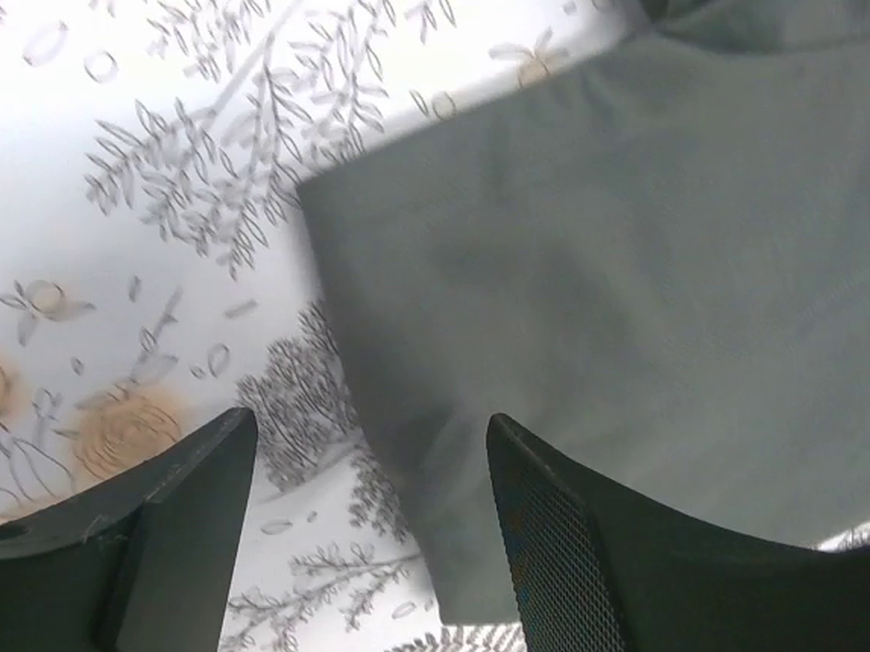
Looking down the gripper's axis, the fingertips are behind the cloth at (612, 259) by 0.039 metres.
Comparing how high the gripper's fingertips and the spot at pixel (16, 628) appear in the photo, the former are higher.
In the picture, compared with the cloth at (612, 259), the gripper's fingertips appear lower.
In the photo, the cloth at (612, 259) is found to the right of the gripper.
